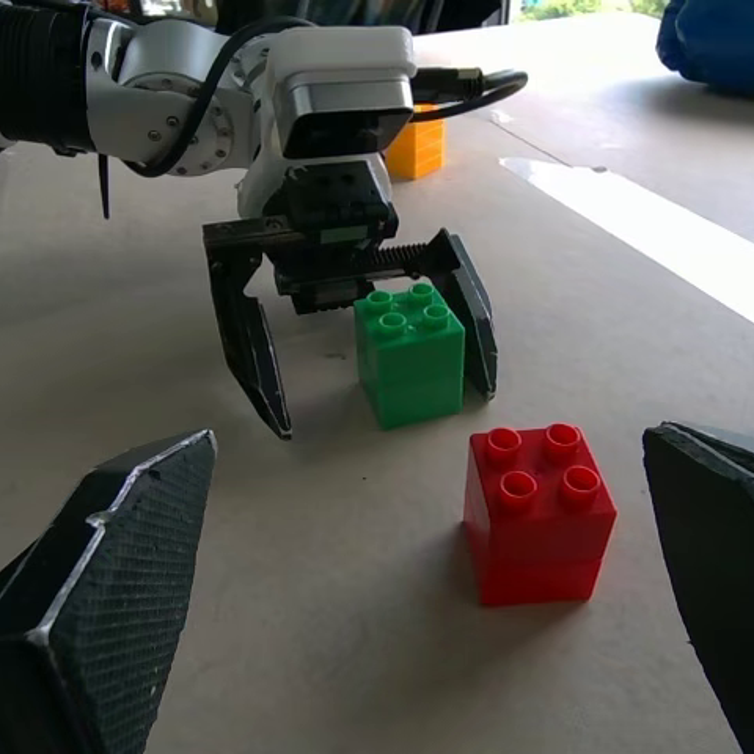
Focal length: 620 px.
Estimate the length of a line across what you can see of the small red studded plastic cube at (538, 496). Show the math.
Actual span ≈ 4.7 cm
Opposite edges: (534, 429), (545, 600)
Span in pixels = √((545 - 534)² + (600 - 429)²) = 171 px
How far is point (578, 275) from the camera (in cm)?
30.2
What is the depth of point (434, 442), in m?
0.219
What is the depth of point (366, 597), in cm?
17.2
